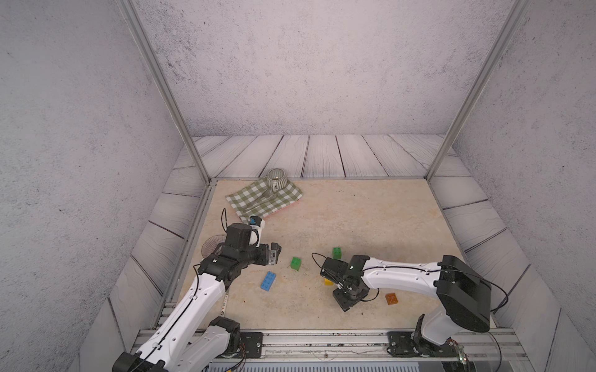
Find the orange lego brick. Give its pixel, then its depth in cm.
(391, 298), 82.7 cm
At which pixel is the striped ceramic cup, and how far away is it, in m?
(277, 180), 1.131 m
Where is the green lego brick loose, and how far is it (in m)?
(295, 262), 0.900 m
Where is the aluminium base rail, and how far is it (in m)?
(488, 350), 0.742 m
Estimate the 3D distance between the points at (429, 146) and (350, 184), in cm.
41.6
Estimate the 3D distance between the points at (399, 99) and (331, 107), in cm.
27.5
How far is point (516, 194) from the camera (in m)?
0.753
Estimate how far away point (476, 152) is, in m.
0.933
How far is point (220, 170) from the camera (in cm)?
123.9
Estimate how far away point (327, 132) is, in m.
1.076
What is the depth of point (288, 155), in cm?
116.4
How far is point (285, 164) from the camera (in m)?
1.208
